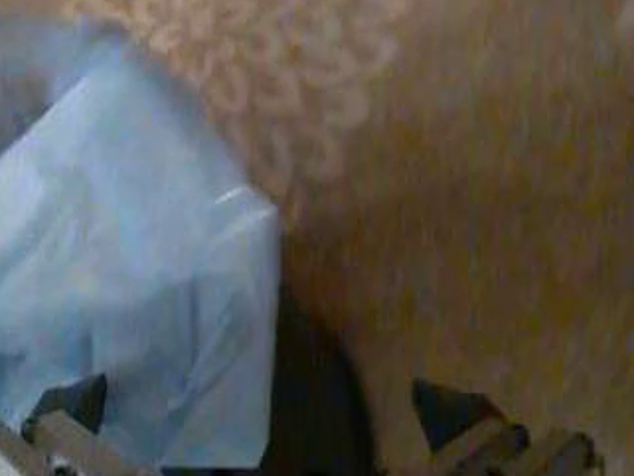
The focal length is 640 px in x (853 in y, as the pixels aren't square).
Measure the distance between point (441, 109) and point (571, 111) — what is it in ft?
0.330

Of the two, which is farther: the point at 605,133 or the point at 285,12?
the point at 285,12

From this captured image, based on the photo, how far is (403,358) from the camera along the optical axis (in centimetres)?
52.0

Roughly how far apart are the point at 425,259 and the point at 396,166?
0.071 meters

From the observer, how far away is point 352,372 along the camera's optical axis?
52.9 centimetres

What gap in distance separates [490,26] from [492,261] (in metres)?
0.168

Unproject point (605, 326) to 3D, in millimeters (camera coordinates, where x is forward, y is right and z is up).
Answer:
(485, 198, -45)

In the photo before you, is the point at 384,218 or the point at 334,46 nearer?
the point at 384,218

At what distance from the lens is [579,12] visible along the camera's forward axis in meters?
0.566

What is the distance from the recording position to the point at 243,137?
633 millimetres

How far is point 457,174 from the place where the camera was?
55.4cm

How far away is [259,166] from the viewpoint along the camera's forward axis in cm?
61.7

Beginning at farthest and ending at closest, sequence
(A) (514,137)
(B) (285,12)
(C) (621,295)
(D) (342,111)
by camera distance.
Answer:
(B) (285,12), (D) (342,111), (A) (514,137), (C) (621,295)

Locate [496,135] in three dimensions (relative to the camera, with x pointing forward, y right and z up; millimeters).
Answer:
(554, 146, 64)

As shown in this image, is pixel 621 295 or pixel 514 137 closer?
pixel 621 295

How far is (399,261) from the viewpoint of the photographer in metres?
0.546

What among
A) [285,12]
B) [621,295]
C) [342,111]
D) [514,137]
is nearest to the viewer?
[621,295]

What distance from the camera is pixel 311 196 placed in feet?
1.935

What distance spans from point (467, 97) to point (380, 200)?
10.0cm

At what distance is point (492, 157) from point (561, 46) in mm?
92

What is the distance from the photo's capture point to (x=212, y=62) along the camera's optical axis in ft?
2.220

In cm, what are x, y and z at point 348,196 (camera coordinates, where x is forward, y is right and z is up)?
(57.9, 2.6, 2.8)

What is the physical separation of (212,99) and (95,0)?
9.09 inches
